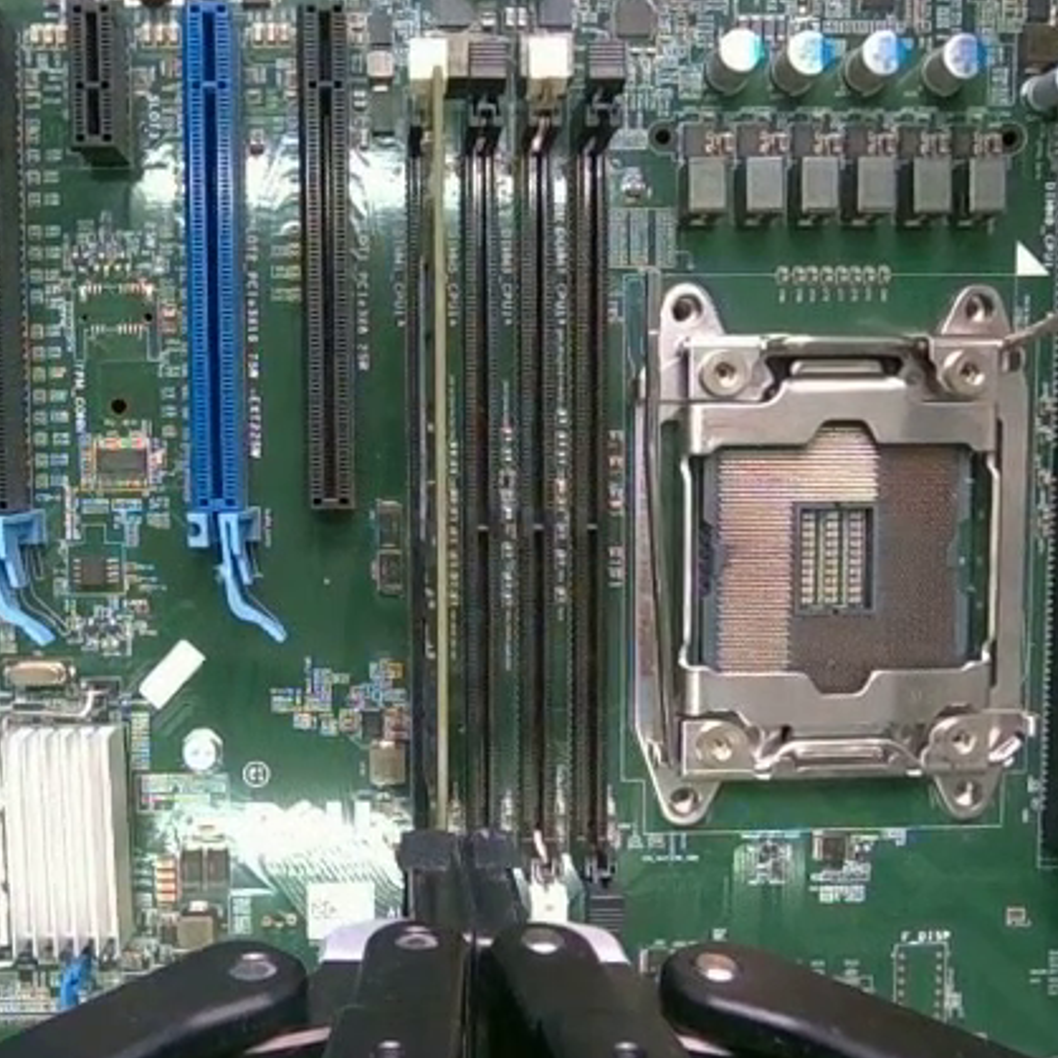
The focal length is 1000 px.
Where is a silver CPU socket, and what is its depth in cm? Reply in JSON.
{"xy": [836, 487], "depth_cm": 18.7}
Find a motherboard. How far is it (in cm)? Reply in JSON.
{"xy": [423, 368], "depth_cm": 18.6}
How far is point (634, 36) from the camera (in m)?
0.18
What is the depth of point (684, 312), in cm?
18.9
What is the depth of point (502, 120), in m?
0.18
